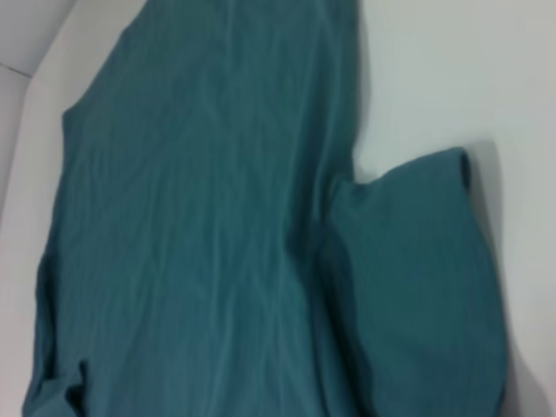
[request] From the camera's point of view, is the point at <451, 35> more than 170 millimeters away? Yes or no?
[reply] yes
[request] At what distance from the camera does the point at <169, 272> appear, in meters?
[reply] 0.443 meters
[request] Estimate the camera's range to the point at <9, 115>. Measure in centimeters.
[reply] 115.9 centimeters
